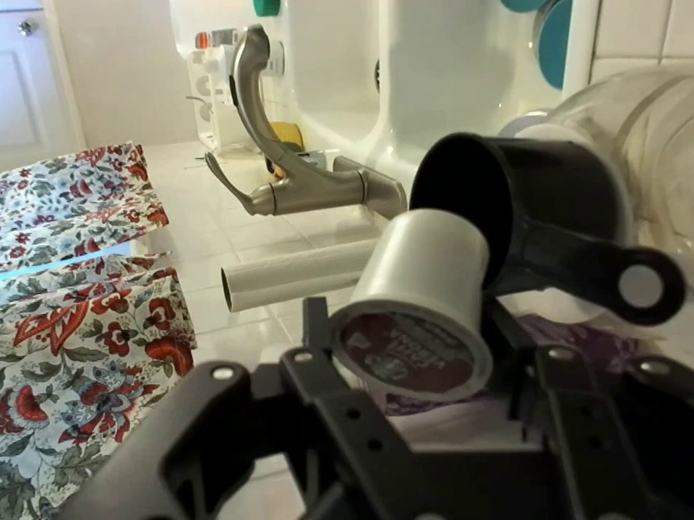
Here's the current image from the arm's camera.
- point-to-point distance the white coffee pod near x=418, y=261–the faucet near x=311, y=180: 63.6 cm.
- the white coffee pod near x=418, y=261 depth from viewpoint: 14.8 cm.
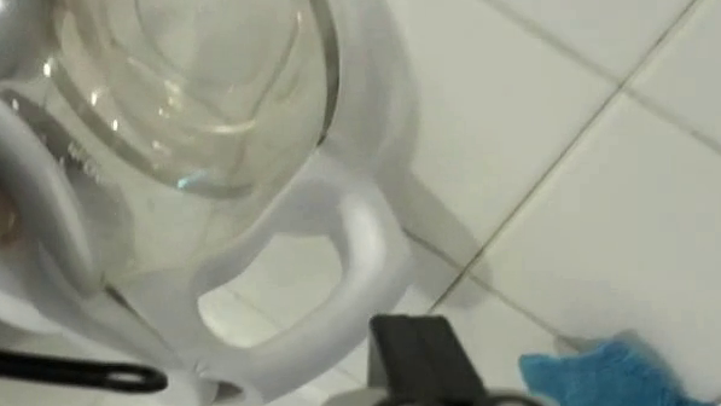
- point-to-point distance the white carafe handle near x=365, y=268–the spot at x=560, y=294: 9.2 cm.
- the spot at x=560, y=294 depth from viewpoint: 37.0 cm.
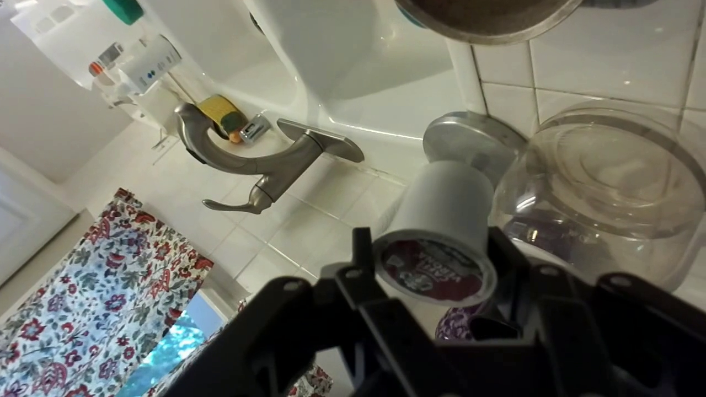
- point-to-point distance the spot at x=243, y=186–the coffee pod near x=448, y=201: 79.5 cm.
- the spot at x=404, y=288 depth from viewpoint: 16.2 cm.
